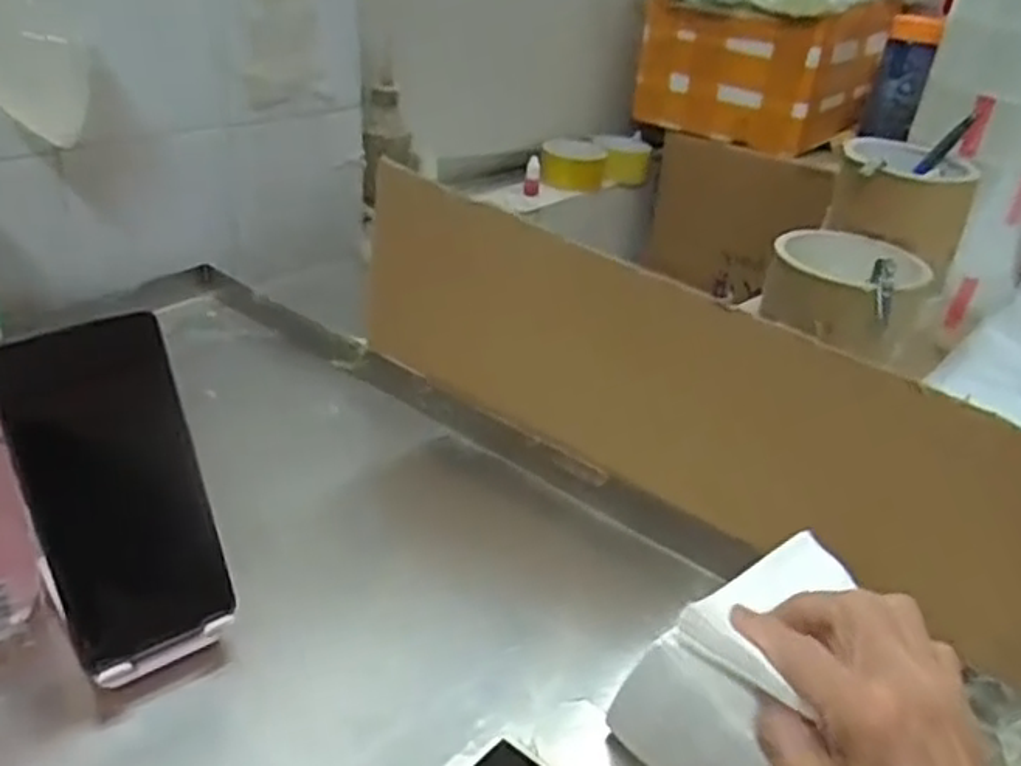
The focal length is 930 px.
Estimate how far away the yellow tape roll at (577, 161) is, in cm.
126.6
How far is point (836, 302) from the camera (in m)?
0.592
